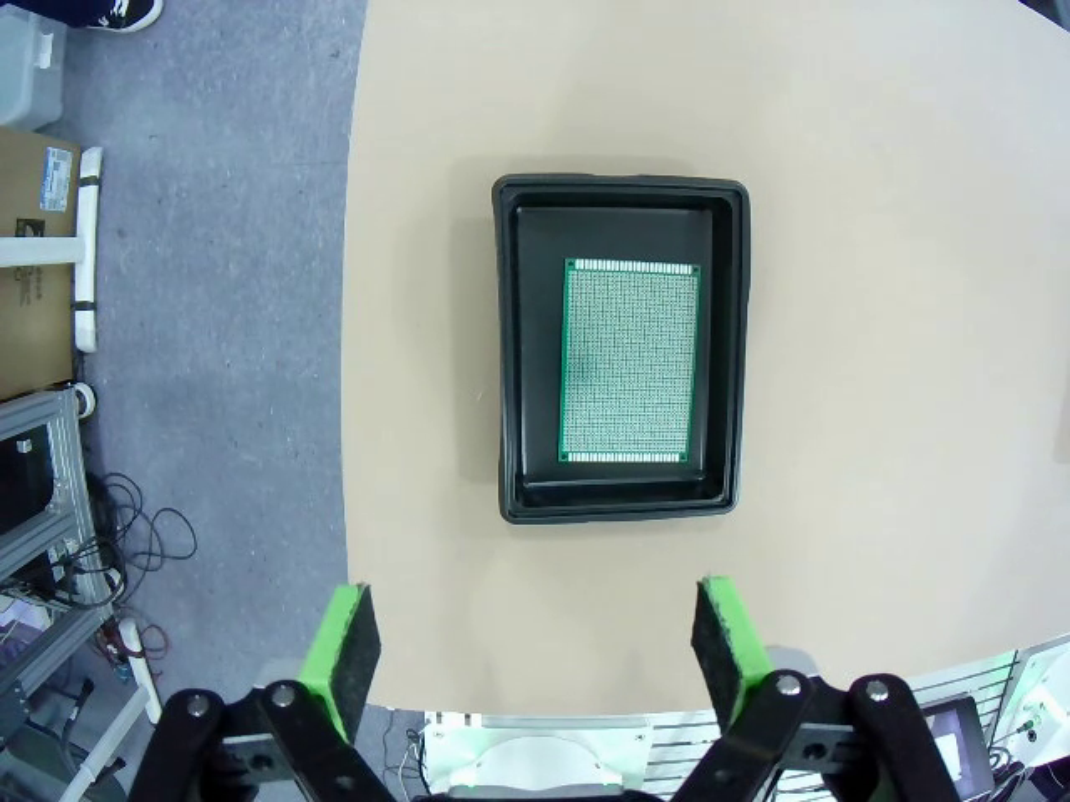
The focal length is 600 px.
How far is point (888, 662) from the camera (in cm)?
41.2
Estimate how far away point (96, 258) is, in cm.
113.3
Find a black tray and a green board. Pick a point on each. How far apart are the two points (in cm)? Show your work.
Black tray: at (552, 218), depth ≈ 32.7 cm
Green board: at (629, 333), depth ≈ 34.4 cm
Difference across the image ≈ 7.8 cm
Depth difference = 34.4 − 32.7 = 1.7 cm
Straight-line distance = √(difference across the image² + depth difference²) = √(7.8² + 1.7²) = 8.0 cm
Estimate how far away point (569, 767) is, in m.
0.526
